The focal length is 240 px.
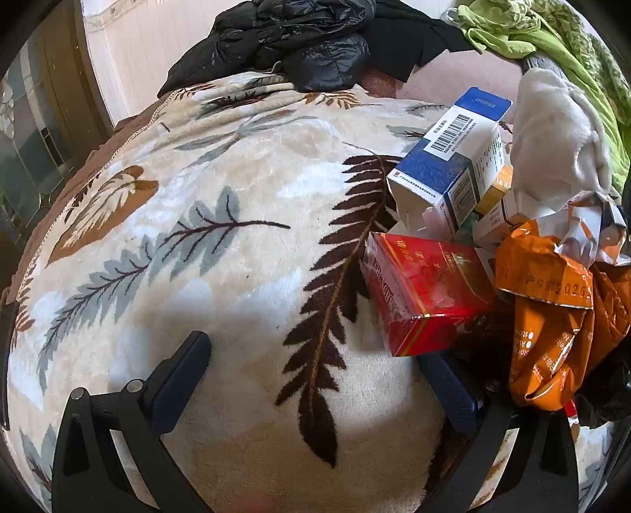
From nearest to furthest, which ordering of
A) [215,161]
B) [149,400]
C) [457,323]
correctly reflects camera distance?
[149,400]
[457,323]
[215,161]

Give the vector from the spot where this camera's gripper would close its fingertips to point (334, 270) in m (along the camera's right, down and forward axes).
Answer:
(0.011, -0.031, 0.001)

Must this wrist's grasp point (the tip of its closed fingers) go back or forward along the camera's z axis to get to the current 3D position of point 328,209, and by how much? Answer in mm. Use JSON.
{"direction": "forward", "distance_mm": 30}

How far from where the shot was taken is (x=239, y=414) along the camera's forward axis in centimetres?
8.5

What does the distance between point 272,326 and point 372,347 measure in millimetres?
48

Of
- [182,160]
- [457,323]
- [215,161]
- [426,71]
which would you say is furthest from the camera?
[426,71]

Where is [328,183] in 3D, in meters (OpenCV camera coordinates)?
(0.010, -0.060, 0.176)

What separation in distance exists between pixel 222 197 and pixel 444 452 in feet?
0.621

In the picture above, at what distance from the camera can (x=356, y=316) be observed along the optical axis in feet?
0.376

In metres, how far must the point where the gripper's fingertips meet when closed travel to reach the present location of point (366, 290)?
0.035

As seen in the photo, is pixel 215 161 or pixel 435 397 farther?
pixel 215 161

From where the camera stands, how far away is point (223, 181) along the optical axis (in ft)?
0.514

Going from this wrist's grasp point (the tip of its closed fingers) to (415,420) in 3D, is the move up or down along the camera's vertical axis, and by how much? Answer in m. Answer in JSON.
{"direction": "down", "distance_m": 0.031}

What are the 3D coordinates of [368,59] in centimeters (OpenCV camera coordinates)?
(11.1, -41.6, 35.8)

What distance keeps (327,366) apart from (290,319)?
0.029 meters

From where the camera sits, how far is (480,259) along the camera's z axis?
101 millimetres

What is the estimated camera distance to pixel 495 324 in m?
0.081

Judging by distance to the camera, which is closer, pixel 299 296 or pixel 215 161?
pixel 299 296

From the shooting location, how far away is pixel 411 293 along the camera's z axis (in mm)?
84

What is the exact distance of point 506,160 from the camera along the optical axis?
22.2cm

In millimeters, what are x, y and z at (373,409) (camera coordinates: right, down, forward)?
(24, 60, 86)

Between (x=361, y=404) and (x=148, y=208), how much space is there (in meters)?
0.218

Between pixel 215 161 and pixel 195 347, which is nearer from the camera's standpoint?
pixel 195 347

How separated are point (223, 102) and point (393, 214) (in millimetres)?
361

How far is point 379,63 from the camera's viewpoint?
0.366m

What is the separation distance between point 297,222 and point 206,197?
66mm

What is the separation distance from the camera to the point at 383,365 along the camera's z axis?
0.098 m
